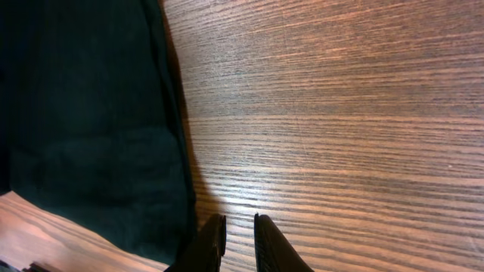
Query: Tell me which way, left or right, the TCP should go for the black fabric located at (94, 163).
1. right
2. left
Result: 2. left
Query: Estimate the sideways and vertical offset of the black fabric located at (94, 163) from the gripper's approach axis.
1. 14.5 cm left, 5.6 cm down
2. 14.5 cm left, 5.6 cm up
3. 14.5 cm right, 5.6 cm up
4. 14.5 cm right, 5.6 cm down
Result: 1. 14.5 cm left, 5.6 cm down
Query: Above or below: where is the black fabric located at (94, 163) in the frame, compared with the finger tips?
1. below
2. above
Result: 2. above
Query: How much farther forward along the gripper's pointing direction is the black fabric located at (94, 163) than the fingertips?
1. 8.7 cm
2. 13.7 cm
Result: 2. 13.7 cm
